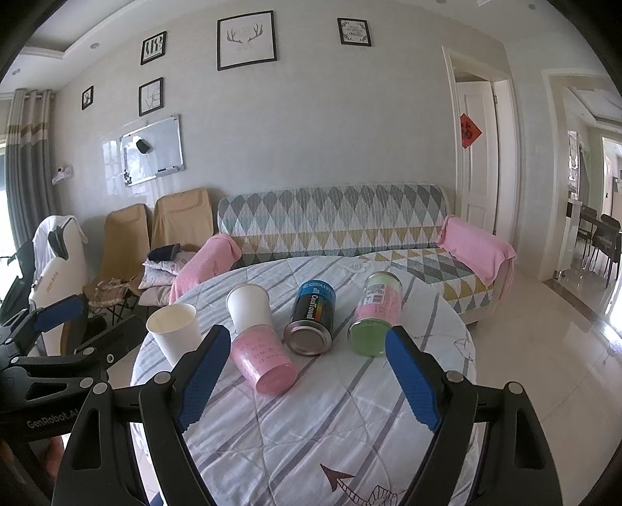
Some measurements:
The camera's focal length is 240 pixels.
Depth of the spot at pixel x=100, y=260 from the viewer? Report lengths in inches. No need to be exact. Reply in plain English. The spot at pixel x=100, y=260 lies at roughly 60 inches from the camera.
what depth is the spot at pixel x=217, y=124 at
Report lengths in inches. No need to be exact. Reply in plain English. The spot at pixel x=217, y=124 is at a depth of 53 inches.
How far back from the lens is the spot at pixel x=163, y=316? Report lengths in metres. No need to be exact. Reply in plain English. Seen from the camera, the spot at pixel x=163, y=316 lies at a depth of 0.28 metres.
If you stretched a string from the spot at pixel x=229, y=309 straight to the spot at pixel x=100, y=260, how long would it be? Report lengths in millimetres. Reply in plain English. The segment joining the spot at pixel x=229, y=309 and the spot at pixel x=100, y=260 has a length of 2050 millimetres.
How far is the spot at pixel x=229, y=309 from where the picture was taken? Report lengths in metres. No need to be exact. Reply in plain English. The spot at pixel x=229, y=309 appears at a camera distance of 0.36 metres.
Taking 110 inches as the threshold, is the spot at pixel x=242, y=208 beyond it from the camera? No.
